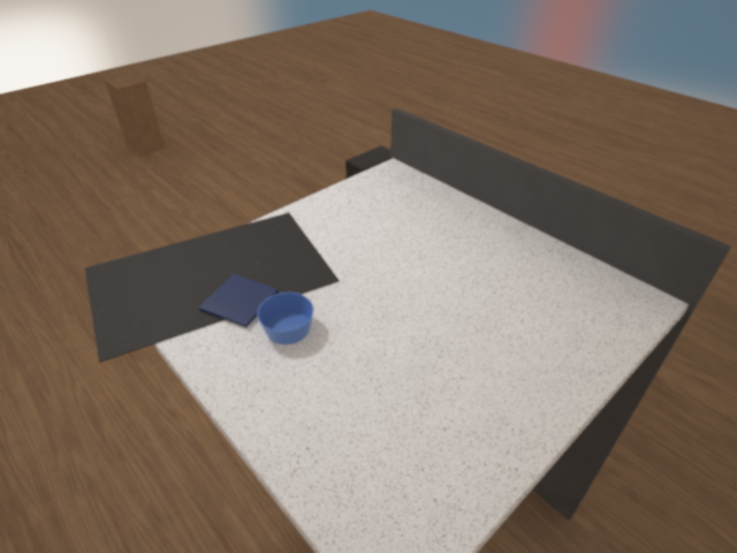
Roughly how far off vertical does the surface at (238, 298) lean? 90°.
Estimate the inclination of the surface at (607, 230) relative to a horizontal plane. 90°.
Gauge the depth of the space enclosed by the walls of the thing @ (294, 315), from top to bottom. 3.9 centimetres.
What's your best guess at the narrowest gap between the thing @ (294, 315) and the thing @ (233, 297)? 2.3 centimetres.
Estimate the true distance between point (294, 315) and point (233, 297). 12.6 centimetres.
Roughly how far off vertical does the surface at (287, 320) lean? 90°.
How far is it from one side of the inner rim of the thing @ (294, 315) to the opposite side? 9.6 centimetres.
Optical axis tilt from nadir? 49°.
